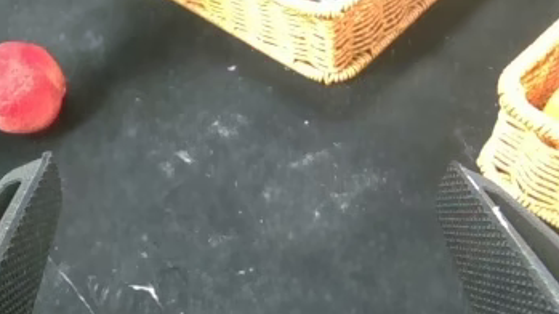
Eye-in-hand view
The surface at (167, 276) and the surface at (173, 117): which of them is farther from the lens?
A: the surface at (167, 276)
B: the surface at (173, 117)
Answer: B
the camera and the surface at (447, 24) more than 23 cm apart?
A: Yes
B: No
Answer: A
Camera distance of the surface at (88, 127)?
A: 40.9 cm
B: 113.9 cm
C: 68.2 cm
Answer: A
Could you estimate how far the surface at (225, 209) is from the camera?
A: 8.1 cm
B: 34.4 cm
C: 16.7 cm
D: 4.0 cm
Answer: B
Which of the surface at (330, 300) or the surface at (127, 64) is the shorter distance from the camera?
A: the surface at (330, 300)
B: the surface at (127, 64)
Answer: A
